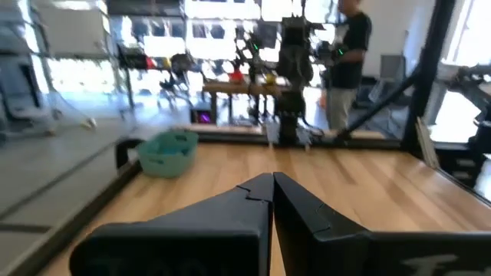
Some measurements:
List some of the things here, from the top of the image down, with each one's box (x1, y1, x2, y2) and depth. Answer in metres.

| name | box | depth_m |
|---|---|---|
| red object | [146, 57, 156, 69] | 4.277 |
| wooden table | [203, 81, 289, 123] | 2.005 |
| teal plastic basket | [137, 131, 198, 178] | 0.650 |
| wooden table | [41, 144, 491, 276] | 0.526 |

